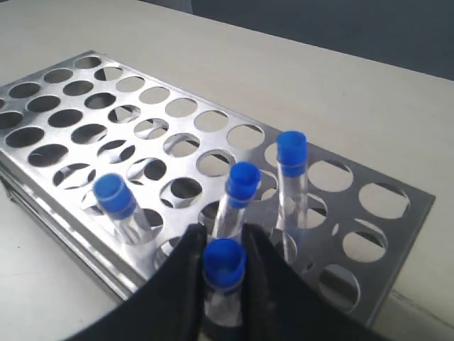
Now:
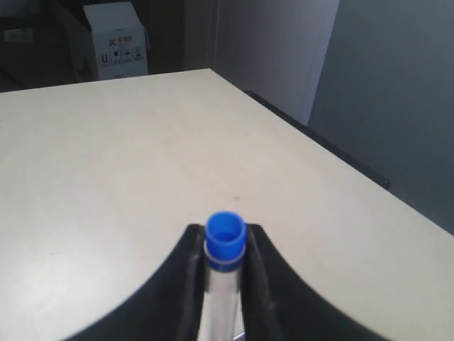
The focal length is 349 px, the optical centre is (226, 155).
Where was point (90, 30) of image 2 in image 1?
out of view
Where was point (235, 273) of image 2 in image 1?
moved
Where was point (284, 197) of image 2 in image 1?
[148, 46]
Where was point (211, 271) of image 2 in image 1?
moved
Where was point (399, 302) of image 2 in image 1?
[233, 76]
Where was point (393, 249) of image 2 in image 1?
[233, 53]
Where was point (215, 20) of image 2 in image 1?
out of view
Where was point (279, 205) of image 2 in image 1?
[143, 51]
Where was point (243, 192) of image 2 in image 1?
[112, 50]
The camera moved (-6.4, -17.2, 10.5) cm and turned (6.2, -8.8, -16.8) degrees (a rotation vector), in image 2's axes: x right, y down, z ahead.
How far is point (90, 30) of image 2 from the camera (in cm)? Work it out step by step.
Same point in image 1: out of view, so can't triangulate
Depth by eye ≈ 125.5 cm
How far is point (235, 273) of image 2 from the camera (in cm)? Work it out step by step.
Same point in image 1: it moved, so can't triangulate
Depth by eye ≈ 10.7 cm
